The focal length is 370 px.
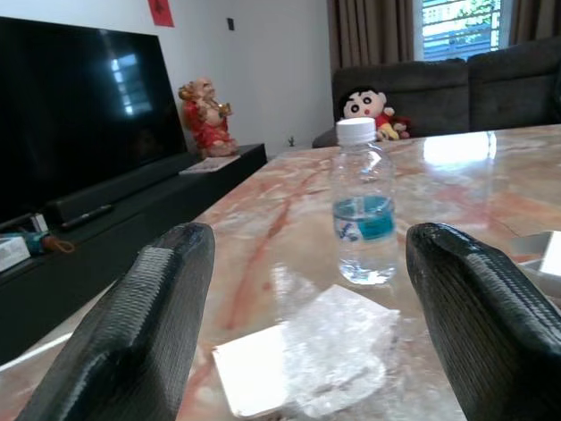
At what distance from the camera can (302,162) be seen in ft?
2.570

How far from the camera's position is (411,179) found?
0.550 meters

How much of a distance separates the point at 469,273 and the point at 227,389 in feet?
0.577

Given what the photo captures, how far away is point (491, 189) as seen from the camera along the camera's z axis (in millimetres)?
460

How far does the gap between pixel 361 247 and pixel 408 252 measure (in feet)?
0.618

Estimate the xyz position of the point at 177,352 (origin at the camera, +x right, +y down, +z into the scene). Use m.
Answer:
(-0.020, 0.028, 0.071)

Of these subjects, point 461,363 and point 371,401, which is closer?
point 461,363

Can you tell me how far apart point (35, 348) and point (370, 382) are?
0.259 m

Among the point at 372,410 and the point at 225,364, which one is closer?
the point at 372,410

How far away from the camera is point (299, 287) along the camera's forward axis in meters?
0.319

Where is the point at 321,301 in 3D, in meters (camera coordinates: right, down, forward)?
(0.030, 0.066, 0.263)

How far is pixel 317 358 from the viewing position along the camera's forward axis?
205 mm

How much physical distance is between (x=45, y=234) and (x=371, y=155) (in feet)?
3.176

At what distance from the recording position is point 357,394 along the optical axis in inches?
6.86

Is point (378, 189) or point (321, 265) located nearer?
point (378, 189)

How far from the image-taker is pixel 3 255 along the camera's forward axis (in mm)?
885

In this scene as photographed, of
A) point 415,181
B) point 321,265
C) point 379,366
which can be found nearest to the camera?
point 379,366

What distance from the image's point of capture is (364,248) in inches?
11.33

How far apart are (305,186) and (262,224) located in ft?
0.532

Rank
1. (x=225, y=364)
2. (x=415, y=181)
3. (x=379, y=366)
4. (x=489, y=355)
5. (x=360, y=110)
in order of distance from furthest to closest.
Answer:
1. (x=360, y=110)
2. (x=415, y=181)
3. (x=225, y=364)
4. (x=379, y=366)
5. (x=489, y=355)

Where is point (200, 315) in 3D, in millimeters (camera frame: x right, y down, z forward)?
(-20, 27, 92)

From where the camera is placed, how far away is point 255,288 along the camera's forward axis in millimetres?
330

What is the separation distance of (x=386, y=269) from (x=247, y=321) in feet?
0.393
